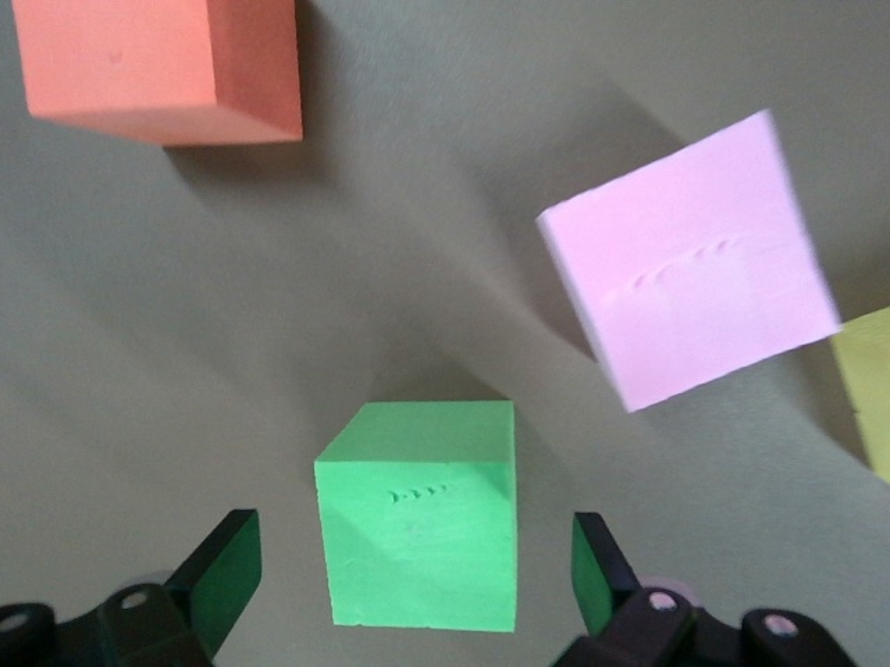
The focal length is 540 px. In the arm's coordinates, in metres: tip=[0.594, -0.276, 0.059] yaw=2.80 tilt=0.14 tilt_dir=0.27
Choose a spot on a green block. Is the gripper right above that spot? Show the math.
Green block: at (417, 535)
Where the gripper would land: (418, 533)
Gap right in the picture ≈ -0.001 m
Gap up in the picture ≈ -0.001 m
Picture right, in the arm's axes = (cos(yaw), sin(yaw)) = (cos(2.80), sin(2.80)) = (-0.942, 0.335)
Picture up, in the arm's axes = (-sin(yaw), cos(yaw)) = (-0.335, -0.942)
Move = gap right × picture right + gap up × picture up = -0.001 × (-0.942, 0.335) + (-0.001) × (-0.335, -0.942) = (0.001, 0.001) m
New position = tip + move = (0.594, -0.276) + (0.001, 0.001) = (0.595, -0.275) m
Distance to move = √(0.001² + 0.001²) = 0.001 m
Lined up (within 0.02 m)? 0.001 < 0.02, so yes
